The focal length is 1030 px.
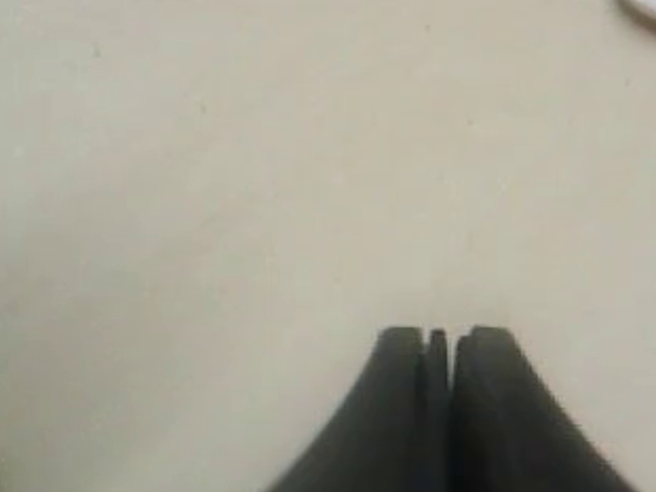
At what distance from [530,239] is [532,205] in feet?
0.040

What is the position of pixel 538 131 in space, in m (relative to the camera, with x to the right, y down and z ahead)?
(0.059, -0.032, 0.287)

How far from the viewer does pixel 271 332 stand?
25.0cm

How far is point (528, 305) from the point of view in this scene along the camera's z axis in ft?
0.802

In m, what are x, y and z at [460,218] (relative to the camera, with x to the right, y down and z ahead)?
(0.034, -0.007, 0.267)

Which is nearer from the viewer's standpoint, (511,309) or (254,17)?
(511,309)

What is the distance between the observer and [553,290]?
0.247 meters

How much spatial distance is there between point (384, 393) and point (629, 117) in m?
0.211

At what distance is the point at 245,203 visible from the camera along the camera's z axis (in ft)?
0.922

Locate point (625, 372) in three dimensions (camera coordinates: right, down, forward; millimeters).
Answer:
(66, 28, 228)

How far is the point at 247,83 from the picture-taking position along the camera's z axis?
0.318 meters

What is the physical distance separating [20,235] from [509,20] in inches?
6.27

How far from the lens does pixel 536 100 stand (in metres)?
0.297

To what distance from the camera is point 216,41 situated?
0.335 m

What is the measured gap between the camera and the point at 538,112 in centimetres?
29.3

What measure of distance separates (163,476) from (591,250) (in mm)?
113

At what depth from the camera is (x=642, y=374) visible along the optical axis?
22.7 cm

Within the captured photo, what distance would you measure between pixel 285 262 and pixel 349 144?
0.046 meters

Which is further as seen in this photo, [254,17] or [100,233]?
[254,17]

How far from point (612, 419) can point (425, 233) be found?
7.0 cm
